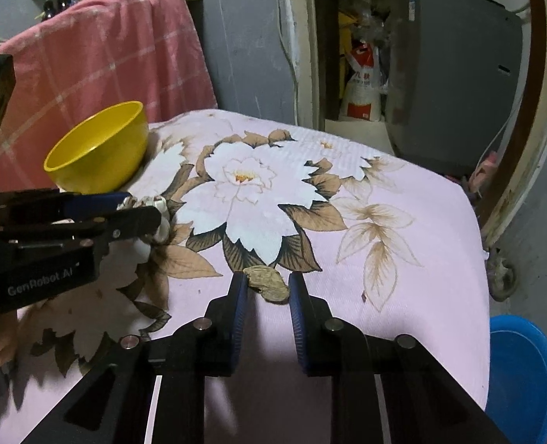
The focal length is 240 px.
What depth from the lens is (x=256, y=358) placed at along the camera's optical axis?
0.103 metres

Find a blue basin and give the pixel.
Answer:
(520,381)

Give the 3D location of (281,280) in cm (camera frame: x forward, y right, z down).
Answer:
(12.7, 0.5, 3.1)

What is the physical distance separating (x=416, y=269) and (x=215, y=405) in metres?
0.127

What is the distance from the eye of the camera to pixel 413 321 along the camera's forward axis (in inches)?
3.89

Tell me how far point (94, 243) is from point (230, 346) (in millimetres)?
73

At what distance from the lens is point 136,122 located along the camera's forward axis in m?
0.195

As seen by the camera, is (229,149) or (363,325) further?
(229,149)

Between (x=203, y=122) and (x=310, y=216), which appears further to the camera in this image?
(x=203, y=122)

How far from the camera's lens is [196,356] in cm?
6.3

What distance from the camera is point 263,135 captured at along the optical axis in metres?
0.209

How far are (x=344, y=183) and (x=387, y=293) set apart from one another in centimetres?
8.0

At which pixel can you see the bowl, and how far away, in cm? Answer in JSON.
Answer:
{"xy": [100, 148], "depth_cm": 16.6}

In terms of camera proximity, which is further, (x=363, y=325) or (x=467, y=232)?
(x=467, y=232)

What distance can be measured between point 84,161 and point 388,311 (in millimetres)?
254

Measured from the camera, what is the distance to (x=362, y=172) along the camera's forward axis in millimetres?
169

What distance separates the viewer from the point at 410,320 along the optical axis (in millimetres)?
99

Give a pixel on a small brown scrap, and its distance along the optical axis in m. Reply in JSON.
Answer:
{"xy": [268, 282], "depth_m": 0.126}

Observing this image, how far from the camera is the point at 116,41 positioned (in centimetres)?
23.0

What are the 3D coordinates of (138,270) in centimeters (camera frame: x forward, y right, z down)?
(15.4, -9.9, 3.6)

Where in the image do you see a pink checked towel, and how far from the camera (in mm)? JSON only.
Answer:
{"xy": [110, 54], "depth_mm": 234}
